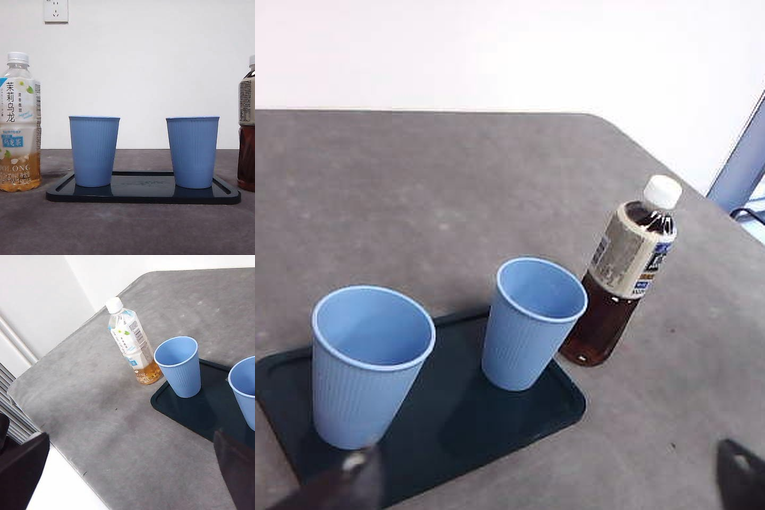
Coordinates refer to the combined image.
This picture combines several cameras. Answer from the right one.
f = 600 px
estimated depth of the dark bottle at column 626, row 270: 56 cm.
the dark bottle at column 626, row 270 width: 6 cm.
